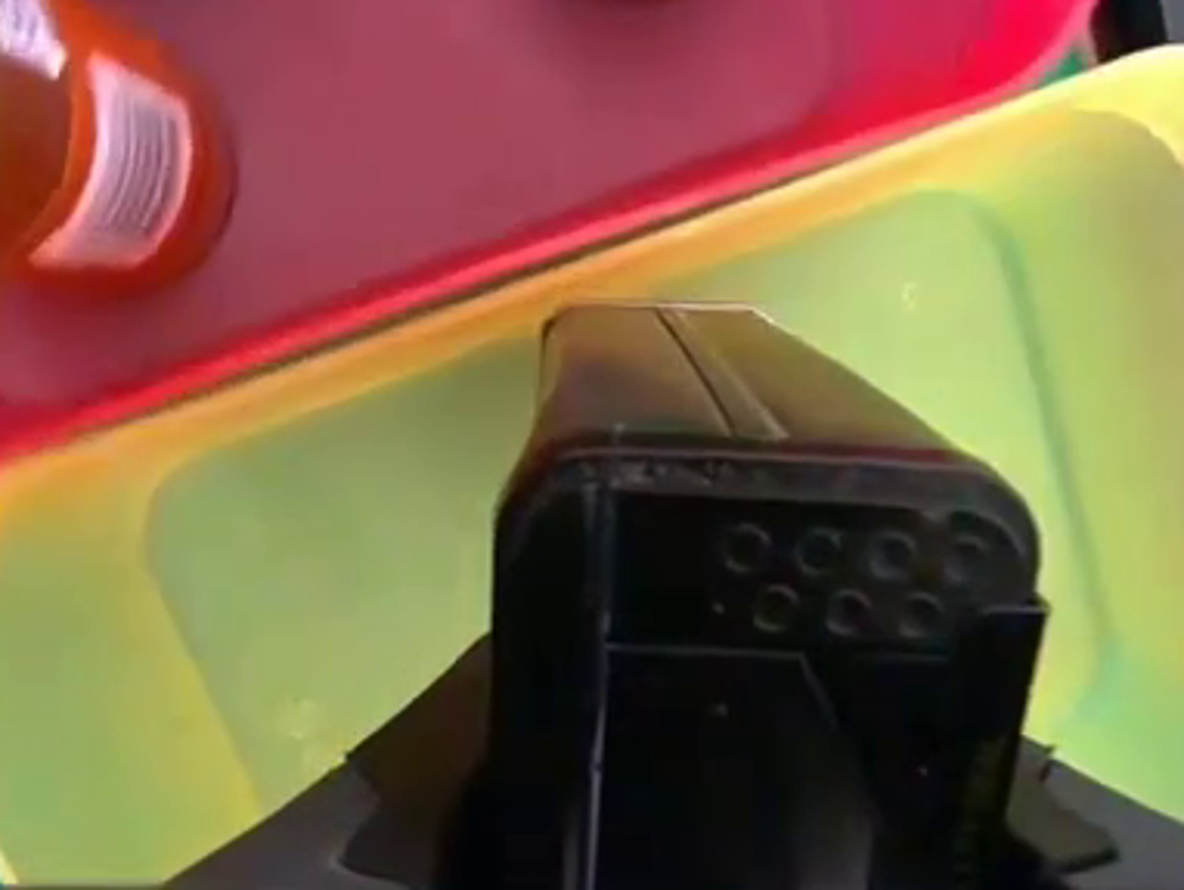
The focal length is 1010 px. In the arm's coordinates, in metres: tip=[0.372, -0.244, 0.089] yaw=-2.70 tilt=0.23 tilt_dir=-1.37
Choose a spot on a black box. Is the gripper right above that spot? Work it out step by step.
Black box: pixel (633, 451)
Where the gripper would land: (666, 678)
Error right in the picture ≈ -0.009 m
Error up in the picture ≈ 0.028 m
Picture right, in the arm's axes = (cos(yaw), sin(yaw)) = (cos(-2.70), sin(-2.70)) = (-0.904, -0.427)
Picture up, in the arm's axes = (-sin(yaw), cos(yaw)) = (0.427, -0.904)
Move = error right × picture right + error up × picture up = -0.009 × (-0.904, -0.427) + 0.028 × (0.427, -0.904) = (0.020, -0.021) m
Goal = tip + move = (0.372, -0.244) + (0.020, -0.021) = (0.392, -0.265) m
Length of the move = √(0.020² + (-0.021)²) = 0.029 m
Lined up (within 0.02 m)? 0.029 ≥ 0.02, so no
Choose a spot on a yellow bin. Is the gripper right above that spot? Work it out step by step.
Yellow bin: pixel (1117, 404)
Where the gripper would land: (666, 678)
Error right in the picture ≈ 0.087 m
Error up in the picture ≈ 0.028 m
Picture right, in the arm's axes = (cos(yaw), sin(yaw)) = (cos(-2.70), sin(-2.70)) = (-0.904, -0.427)
Picture up, in the arm's axes = (-sin(yaw), cos(yaw)) = (0.427, -0.904)
Move = error right × picture right + error up × picture up = 0.087 × (-0.904, -0.427) + 0.028 × (0.427, -0.904) = (-0.067, -0.062) m
Goal = tip + move = (0.372, -0.244) + (-0.067, -0.062) = (0.305, -0.306) m
Length of the move = √((-0.067)² + (-0.062)²) = 0.091 m
Lined up (within 0.02 m)? 0.091 ≥ 0.02, so no
